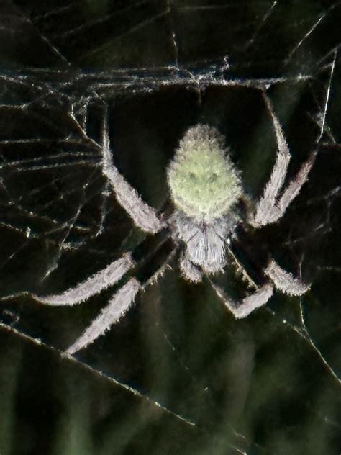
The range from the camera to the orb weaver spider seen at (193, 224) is 11.1 centimeters.
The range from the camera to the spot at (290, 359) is 11.5 centimeters.
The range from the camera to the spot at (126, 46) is 10.8 centimeters.
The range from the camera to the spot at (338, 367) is 11.5 centimeters.
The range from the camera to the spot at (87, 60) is 10.8 centimeters.
